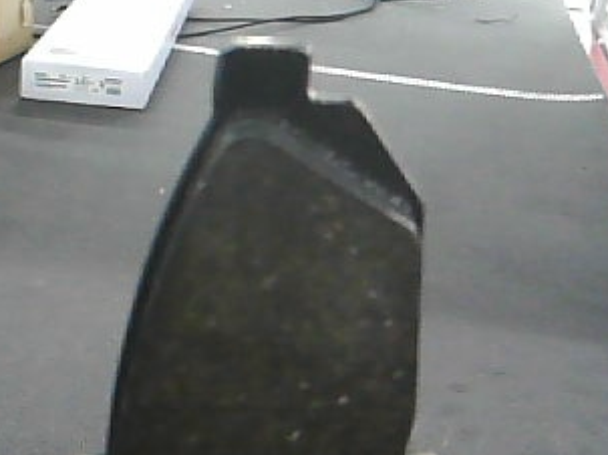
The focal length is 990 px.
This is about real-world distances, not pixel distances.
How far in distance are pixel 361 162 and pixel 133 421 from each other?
0.040m

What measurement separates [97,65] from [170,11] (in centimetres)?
26.9

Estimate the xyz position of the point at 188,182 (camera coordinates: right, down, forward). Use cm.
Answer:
(-1.3, -0.5, 11.2)

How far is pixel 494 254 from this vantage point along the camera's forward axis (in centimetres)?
86.2

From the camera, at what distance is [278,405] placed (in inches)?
4.50

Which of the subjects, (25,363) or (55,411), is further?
(25,363)

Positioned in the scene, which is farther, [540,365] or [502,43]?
[502,43]

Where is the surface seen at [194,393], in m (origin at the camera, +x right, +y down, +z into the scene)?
(-0.013, 0.019, 0.113)

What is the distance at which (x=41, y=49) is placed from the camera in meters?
1.129

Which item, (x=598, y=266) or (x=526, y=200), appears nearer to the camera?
(x=598, y=266)

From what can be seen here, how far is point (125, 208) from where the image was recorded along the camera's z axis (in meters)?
0.869

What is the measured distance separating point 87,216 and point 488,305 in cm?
34.2

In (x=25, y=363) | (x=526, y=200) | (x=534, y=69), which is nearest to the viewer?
(x=25, y=363)

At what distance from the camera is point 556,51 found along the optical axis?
155.5cm

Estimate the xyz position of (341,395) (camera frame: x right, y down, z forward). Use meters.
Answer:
(0.004, 0.020, 0.116)

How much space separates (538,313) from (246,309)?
0.690m

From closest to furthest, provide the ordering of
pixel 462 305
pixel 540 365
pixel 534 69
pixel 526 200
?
1. pixel 540 365
2. pixel 462 305
3. pixel 526 200
4. pixel 534 69

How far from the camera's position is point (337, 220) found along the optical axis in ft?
0.374

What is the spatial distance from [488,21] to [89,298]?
1.161 m

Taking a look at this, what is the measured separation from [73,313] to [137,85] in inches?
18.08

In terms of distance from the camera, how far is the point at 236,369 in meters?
0.113

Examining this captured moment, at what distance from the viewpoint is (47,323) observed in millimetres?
679

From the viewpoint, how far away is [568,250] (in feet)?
2.909
